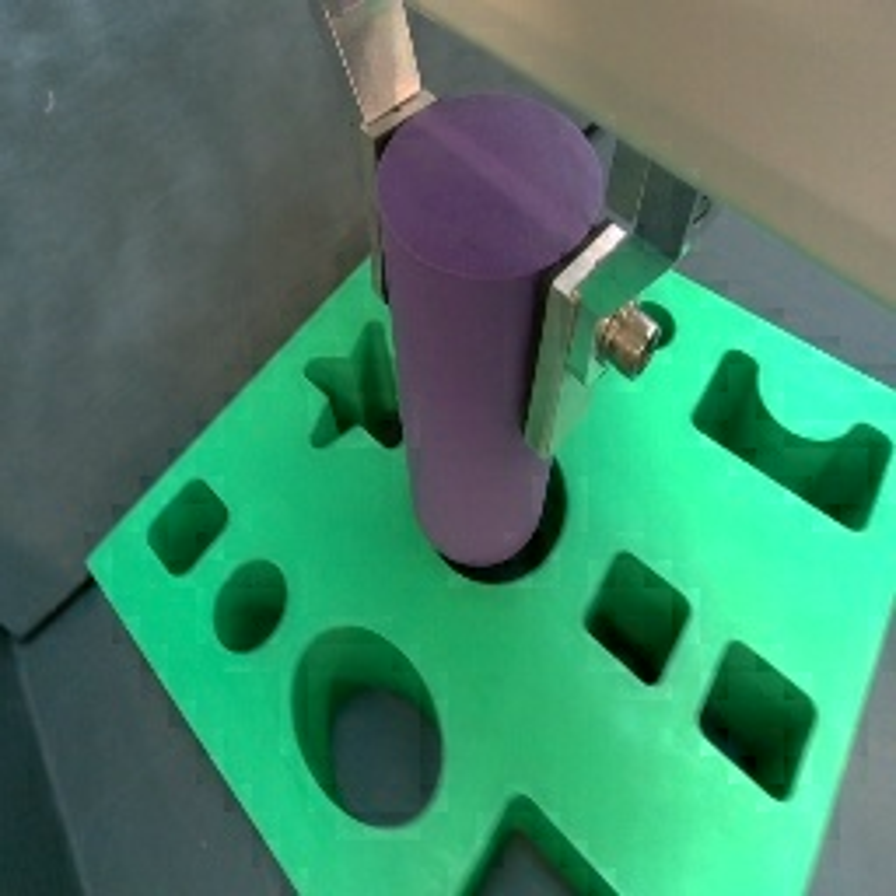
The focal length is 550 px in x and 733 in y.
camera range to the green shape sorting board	16 cm
